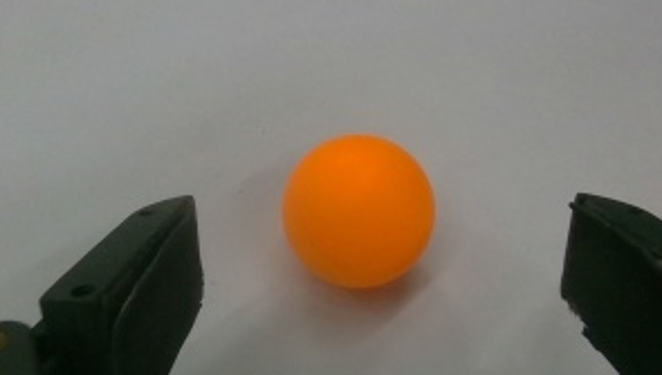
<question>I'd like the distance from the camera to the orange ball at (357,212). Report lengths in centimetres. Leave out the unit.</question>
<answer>11.3</answer>
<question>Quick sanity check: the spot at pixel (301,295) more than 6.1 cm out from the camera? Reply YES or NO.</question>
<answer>YES</answer>
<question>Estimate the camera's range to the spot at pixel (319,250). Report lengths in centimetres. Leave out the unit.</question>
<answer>11.9</answer>
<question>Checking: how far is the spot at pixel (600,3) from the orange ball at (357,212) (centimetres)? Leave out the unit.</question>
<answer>21.3</answer>
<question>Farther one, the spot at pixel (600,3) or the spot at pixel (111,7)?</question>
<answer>spot at pixel (600,3)</answer>
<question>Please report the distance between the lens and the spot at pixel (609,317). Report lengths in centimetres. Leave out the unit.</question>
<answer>8.2</answer>
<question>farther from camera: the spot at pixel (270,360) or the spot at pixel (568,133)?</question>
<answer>spot at pixel (568,133)</answer>
